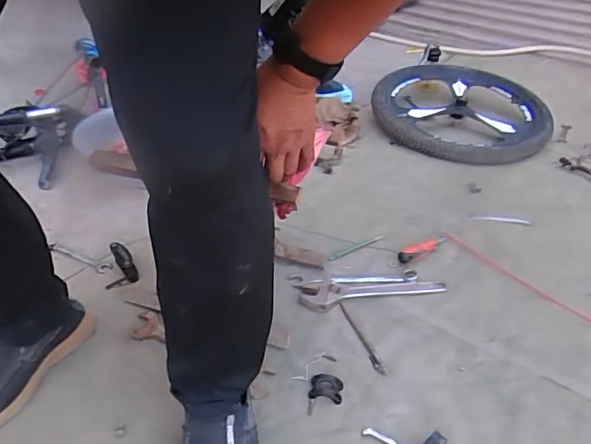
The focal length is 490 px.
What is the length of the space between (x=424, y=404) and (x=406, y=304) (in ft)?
0.79

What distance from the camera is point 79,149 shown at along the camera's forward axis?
1170 mm

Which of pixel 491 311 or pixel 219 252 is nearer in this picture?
pixel 219 252

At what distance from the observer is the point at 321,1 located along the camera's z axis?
47.7cm

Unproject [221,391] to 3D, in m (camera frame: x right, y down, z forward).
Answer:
(-0.090, 0.209, 0.589)

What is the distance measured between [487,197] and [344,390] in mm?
700

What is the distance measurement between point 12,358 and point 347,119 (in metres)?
1.09

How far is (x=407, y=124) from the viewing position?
1.50m

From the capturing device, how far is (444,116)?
5.210 feet

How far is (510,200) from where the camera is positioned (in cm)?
122.7

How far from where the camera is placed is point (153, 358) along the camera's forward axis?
78.3 cm

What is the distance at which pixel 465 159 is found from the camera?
1.40 m

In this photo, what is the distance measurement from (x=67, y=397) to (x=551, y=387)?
28.93 inches

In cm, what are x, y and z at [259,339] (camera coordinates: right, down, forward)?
(-4.3, 14.2, 58.4)

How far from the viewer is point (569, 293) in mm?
983

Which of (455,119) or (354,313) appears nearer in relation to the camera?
(354,313)

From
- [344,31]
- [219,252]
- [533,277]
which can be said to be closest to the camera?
[219,252]

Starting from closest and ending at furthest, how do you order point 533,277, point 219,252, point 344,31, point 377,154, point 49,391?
point 219,252, point 344,31, point 49,391, point 533,277, point 377,154

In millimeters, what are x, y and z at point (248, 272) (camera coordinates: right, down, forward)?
(-47, 50, 481)

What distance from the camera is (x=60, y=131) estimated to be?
1.26 meters

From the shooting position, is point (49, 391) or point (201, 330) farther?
point (49, 391)

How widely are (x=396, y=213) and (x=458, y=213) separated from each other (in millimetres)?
150

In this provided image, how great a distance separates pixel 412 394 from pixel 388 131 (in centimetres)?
92.7
